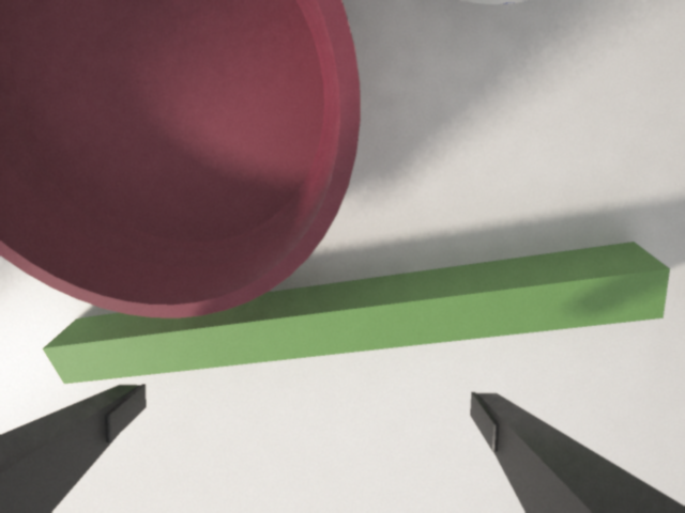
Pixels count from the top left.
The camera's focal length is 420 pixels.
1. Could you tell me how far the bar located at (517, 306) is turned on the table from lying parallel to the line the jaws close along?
Roughly 13 deg
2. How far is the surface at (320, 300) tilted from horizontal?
Roughly 90 deg
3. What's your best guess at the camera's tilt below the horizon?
Roughly 64 deg
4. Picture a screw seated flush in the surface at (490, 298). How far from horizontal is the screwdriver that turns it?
Roughly 90 deg
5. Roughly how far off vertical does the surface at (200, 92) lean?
Roughly 90 deg
